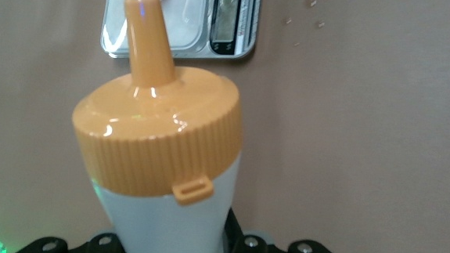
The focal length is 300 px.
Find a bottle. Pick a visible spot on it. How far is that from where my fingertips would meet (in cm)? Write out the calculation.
Where the fingertips would meet: pixel (187, 216), depth ≈ 16.4 cm
Bottle: pixel (157, 130), depth ≈ 7.1 cm
Ahead = object depth - fingertip depth = 7.1 - 16.4 = -9.3 cm
Right of the fingertips ≈ -0.1 cm
Down from the fingertips ≈ -5.4 cm
Total distance = sqrt(ahead^2 + right^2 + down^2) = sqrt((-9.3)^2 + (-0.1)^2 + (-5.4)^2) = 10.8 cm
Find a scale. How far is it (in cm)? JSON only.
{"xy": [211, 3], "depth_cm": 32.6}
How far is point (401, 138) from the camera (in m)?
0.252
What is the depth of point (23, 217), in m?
0.460
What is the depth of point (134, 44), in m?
0.078
